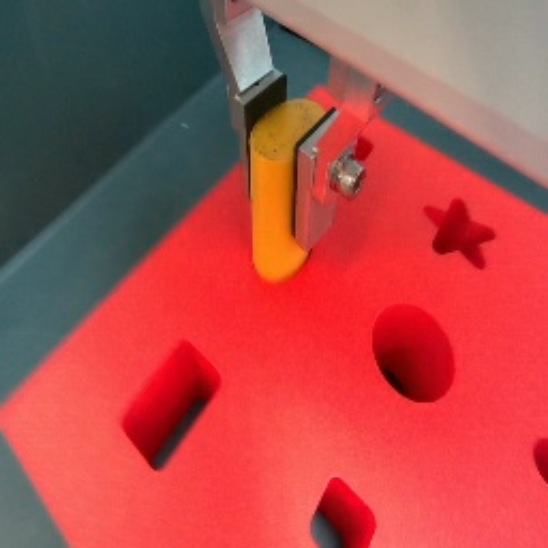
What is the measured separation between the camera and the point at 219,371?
13.7cm

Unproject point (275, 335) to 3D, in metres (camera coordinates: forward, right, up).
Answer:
(0.146, 0.003, -0.020)

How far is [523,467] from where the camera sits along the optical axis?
0.12 meters

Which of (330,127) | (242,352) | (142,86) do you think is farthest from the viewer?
(142,86)

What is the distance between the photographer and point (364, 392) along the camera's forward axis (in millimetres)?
135

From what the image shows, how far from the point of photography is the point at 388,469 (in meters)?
0.12

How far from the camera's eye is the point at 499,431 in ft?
0.43

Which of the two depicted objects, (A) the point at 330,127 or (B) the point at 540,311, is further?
(B) the point at 540,311

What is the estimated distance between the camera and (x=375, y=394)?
5.30 inches

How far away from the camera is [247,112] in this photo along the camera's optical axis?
12.4cm

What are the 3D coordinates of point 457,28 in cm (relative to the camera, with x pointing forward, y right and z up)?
(6.2, 3.5, 3.4)

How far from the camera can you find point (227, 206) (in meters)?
0.18

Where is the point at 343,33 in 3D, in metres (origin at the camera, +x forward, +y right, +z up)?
(0.076, 0.017, 0.042)

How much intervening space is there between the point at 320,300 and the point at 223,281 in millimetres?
45

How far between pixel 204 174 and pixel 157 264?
116 millimetres

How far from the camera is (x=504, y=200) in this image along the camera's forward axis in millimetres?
191

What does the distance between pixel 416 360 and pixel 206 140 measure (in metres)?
0.21

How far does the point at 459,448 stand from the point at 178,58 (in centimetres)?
28.4

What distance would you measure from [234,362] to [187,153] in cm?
17.6

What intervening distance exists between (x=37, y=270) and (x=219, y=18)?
17.9 centimetres

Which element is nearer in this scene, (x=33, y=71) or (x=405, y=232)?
(x=405, y=232)

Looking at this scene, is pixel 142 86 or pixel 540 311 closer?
pixel 540 311

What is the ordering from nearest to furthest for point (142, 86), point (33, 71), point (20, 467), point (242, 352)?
point (242, 352) → point (20, 467) → point (33, 71) → point (142, 86)
